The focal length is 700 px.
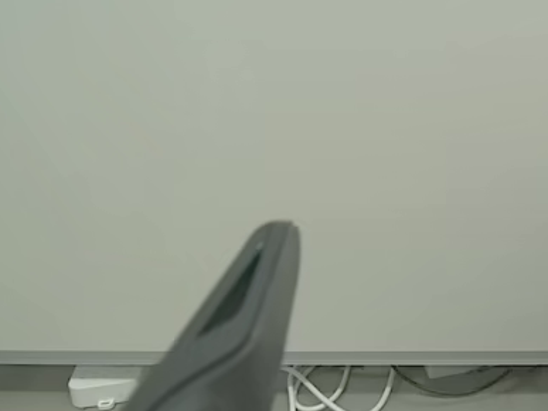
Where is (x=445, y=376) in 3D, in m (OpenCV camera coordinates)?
(0.224, 0.230, 0.907)

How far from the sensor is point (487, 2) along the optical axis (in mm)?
654

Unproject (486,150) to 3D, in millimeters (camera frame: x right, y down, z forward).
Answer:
(222, -58, 717)

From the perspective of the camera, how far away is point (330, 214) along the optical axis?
797 millimetres

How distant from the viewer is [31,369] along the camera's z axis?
1102 millimetres

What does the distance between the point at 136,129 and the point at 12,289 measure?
0.965 feet

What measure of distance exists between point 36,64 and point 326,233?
0.36 meters

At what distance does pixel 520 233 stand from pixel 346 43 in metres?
0.28

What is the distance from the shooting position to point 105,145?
0.84 metres

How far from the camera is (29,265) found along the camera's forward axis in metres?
0.94

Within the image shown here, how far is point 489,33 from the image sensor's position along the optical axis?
0.67 m

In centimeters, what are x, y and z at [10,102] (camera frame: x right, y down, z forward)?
(-28.2, -11.2, 84.4)

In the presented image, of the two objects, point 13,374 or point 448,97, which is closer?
point 448,97

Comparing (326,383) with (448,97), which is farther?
(326,383)

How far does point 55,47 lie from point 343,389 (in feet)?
1.74

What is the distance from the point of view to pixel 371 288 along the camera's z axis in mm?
824

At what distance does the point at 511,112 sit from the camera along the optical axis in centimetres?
69.2

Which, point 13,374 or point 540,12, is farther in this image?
point 13,374

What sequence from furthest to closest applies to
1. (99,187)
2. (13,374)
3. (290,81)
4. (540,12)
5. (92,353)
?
(13,374) → (92,353) → (99,187) → (290,81) → (540,12)

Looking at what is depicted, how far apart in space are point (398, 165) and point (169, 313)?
1.161ft

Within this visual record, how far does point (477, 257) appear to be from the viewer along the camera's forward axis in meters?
0.77

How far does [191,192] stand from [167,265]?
106mm

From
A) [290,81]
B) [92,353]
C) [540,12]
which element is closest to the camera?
[540,12]
